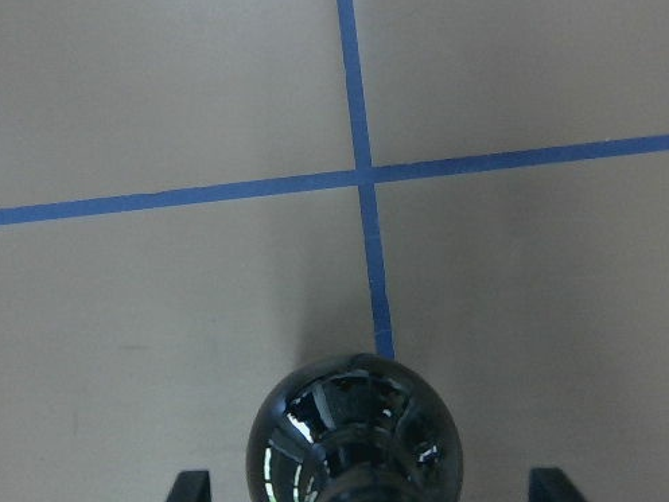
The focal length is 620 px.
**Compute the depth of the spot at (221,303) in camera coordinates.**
about 364 millimetres

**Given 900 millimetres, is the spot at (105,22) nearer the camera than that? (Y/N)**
Y

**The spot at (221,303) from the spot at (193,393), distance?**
about 54 millimetres

